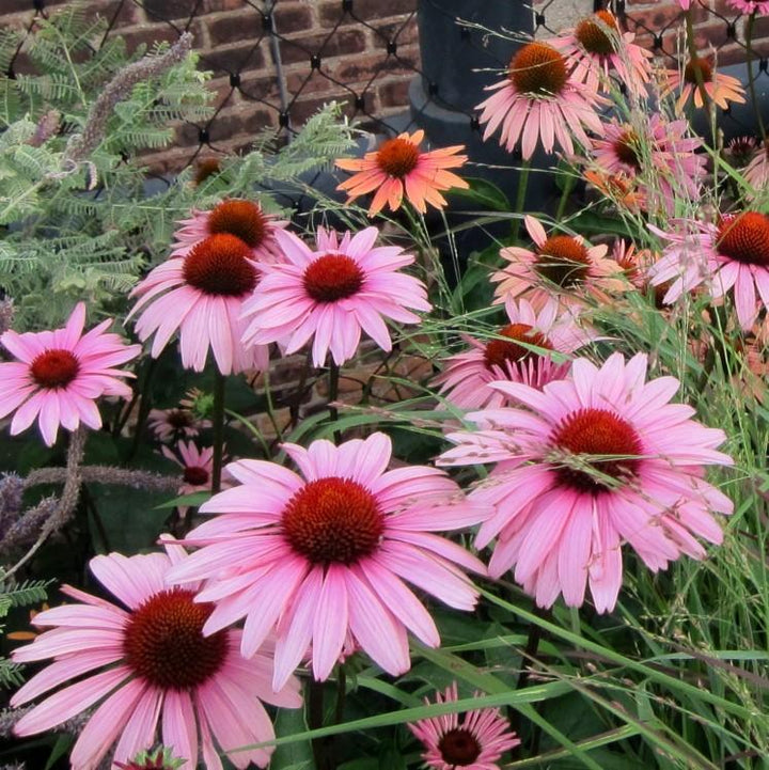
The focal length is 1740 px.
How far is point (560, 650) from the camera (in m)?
0.748
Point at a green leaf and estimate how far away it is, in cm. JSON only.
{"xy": [483, 194], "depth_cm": 102.1}
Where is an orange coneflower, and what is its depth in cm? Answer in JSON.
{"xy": [404, 174], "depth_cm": 95.4}
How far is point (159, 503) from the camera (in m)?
0.878
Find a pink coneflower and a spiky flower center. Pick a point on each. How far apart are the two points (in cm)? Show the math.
Pink coneflower: at (333, 554), depth ≈ 62.1 cm
Spiky flower center: at (173, 642), depth ≈ 63.1 cm
Gap in the image plane ≈ 6.7 cm
Depth gap = 63.1 − 62.1 = 1.0 cm
Total distance = √(gap in the image plane² + depth gap²) = √(6.7² + 1.0²) = 6.8 cm
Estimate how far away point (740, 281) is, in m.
0.787
